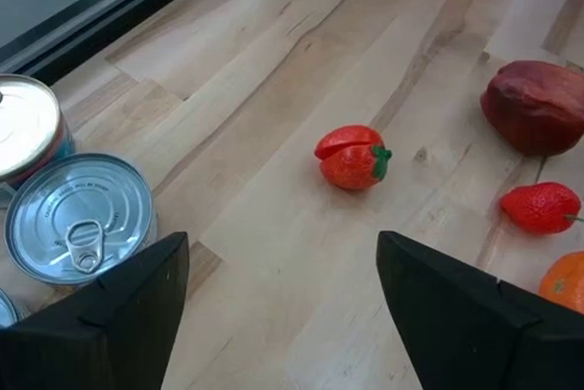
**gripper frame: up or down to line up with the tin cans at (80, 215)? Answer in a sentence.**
For pointing at the tin cans at (80, 215), the required vertical shift in the gripper frame is down.

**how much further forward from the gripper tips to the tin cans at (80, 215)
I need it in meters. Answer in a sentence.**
Projected onto the approach axis, the distance from the fingertips to the tin cans at (80, 215) comes to 0.113 m.

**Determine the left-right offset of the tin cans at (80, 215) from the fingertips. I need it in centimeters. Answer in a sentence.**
For the fingers to line up with the tin cans at (80, 215), the hand should shift 11.2 cm to the left.

